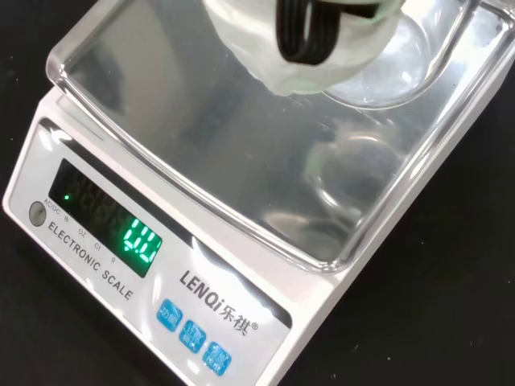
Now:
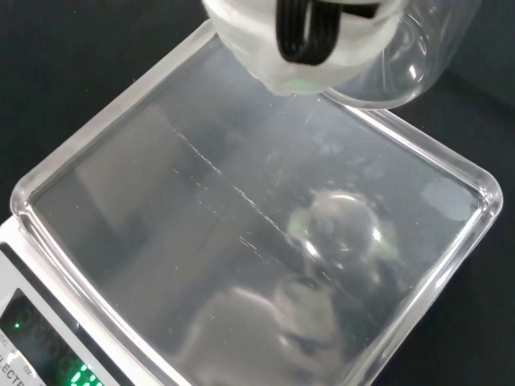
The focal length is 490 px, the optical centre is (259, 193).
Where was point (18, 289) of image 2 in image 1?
[63, 160]
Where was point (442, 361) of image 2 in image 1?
[473, 200]
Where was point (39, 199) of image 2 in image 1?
[72, 68]
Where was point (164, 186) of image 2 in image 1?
[190, 45]
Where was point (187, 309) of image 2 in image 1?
[225, 152]
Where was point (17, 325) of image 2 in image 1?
[66, 196]
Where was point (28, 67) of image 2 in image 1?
out of view
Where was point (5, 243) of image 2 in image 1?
[45, 118]
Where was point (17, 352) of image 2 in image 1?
[70, 219]
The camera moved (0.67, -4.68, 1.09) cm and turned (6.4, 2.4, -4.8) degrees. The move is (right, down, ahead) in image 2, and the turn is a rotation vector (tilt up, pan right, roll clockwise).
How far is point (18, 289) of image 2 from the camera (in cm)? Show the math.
Same point in image 1: (63, 160)
Lens distortion: small
With the camera's turn undone = (63, 160) rotated by (-6.4, -2.4, 4.8) degrees = (41, 197)
Parallax in y = 197 − 289 = -92 px
Pixels from centre = 197 − 193 = 4 px
Depth = (focal length × move down − pixels from centre × move ahead) / parallax = (490 × (-4.68) − 4 × 1.09) / (-92) = (-2293.2 − 4.36) / (-92) = -2297.56 / (-92) = 25.0 cm
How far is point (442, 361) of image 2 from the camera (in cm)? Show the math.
Same point in image 1: (473, 200)
Lens distortion: small
With the camera's turn undone = (473, 200) rotated by (-6.4, -2.4, 4.8) degrees = (447, 271)
Parallax in y = 271 − 361 = -90 px
Pixels from centre = 271 − 193 = 78 px
Depth = (focal length × move down − pixels from centre × move ahead) / parallax = (490 × (-4.68) − 78 × 1.09) / (-90) = (-2293.2 − 85.02) / (-90) = -2378.22 / (-90) = 26.4 cm
